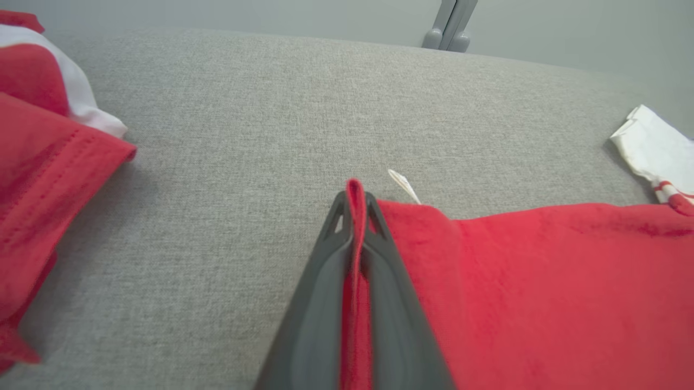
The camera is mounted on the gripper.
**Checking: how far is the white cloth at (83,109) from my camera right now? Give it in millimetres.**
120

